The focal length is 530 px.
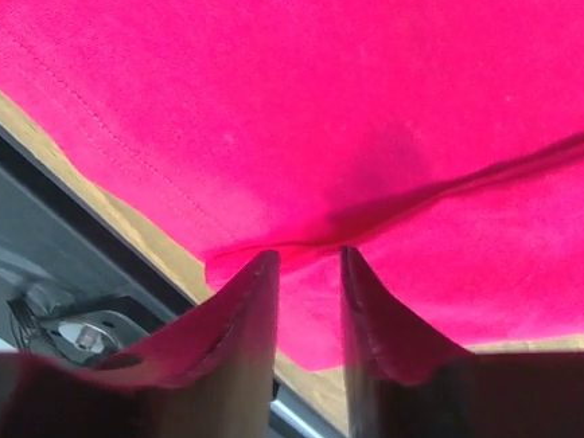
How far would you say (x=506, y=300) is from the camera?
16.8 cm

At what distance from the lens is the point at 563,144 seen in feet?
0.417

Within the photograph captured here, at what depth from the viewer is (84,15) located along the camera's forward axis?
0.134 metres

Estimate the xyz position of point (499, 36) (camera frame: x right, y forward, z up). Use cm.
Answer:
(4.5, 11.1, 4.0)

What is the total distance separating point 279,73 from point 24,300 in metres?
0.197

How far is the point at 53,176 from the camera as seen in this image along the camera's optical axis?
20.0 centimetres

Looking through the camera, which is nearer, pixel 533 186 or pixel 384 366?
pixel 384 366

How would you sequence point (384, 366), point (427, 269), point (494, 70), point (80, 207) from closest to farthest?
point (384, 366), point (494, 70), point (427, 269), point (80, 207)

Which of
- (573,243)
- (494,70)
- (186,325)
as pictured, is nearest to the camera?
(186,325)

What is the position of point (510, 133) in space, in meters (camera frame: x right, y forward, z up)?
(0.055, 0.129, 0.021)

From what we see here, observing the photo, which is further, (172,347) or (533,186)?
(533,186)

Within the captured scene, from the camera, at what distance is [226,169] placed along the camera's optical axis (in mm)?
164

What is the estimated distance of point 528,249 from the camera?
0.153 m

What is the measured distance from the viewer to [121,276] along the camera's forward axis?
239 mm

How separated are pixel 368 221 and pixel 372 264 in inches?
0.58

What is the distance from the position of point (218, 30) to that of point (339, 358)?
0.139 meters

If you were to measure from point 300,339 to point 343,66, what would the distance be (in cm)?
11.9

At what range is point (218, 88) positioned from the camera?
0.141m

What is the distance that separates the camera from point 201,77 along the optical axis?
0.459 ft

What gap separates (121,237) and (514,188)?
0.151m

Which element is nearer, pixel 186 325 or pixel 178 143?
pixel 186 325

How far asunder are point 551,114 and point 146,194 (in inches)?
4.95

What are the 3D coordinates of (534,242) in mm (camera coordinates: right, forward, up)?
(71, 151, -7)
